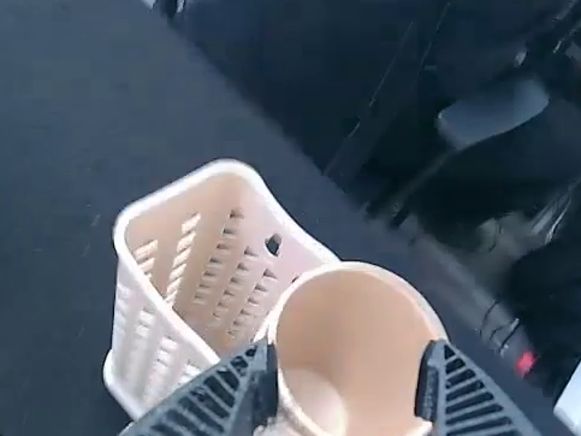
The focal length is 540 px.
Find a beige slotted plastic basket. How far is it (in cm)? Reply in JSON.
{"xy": [209, 251], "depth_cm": 31.6}
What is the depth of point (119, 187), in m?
0.406
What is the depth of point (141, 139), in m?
0.432
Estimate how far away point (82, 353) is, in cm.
34.2
